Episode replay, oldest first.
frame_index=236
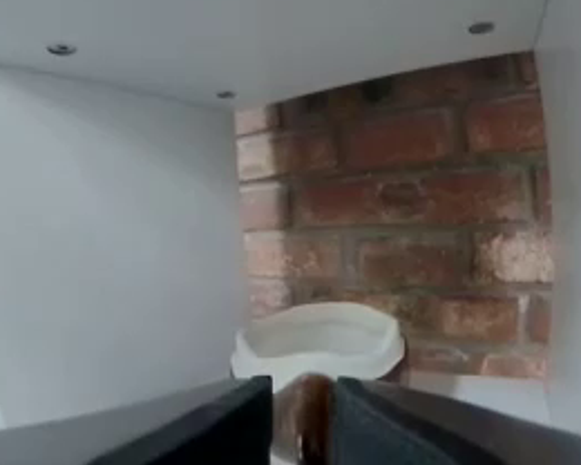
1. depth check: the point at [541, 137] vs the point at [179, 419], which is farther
the point at [541, 137]
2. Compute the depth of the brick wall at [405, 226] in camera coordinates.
12.5 in
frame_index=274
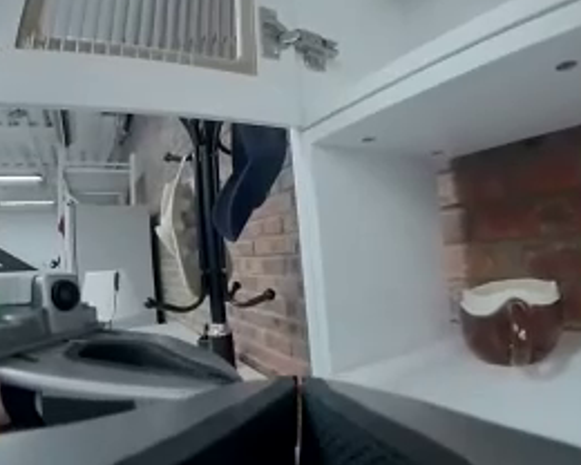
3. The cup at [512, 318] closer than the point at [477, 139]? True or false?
true
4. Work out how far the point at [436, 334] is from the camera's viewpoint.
16.3 in
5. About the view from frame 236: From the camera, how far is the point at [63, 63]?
6.1 in
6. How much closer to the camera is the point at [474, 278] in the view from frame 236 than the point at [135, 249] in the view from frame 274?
73.4 in
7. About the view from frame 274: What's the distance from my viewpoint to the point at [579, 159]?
13.6 in
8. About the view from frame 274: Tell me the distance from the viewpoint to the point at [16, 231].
152.0 in
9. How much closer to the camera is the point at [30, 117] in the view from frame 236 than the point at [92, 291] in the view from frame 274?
36.2 in
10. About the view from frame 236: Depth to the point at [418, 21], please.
5.8 in
